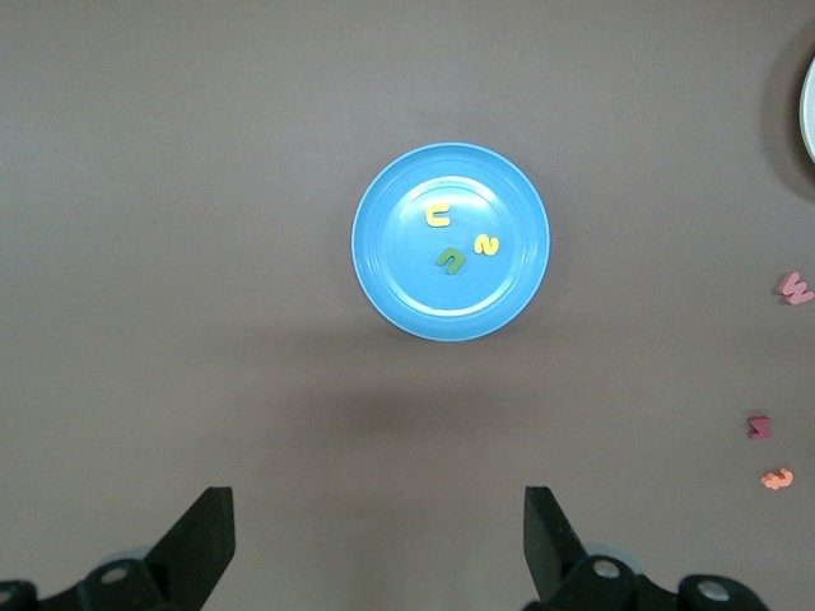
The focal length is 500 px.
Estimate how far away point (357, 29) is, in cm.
48.2
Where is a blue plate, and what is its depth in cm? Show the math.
Pixel: (434, 267)
Opposite edges: (380, 311), (520, 172)
Apparent size = sqrt((520 - 380)^2 + (311 - 172)^2) = 197 px
True size ≈ 19.6 cm
Distance from the camera = focal length * true size / apparent size = 500 * 19.6 / 197 = 49.7 cm
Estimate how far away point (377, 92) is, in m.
0.492
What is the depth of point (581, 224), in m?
0.514
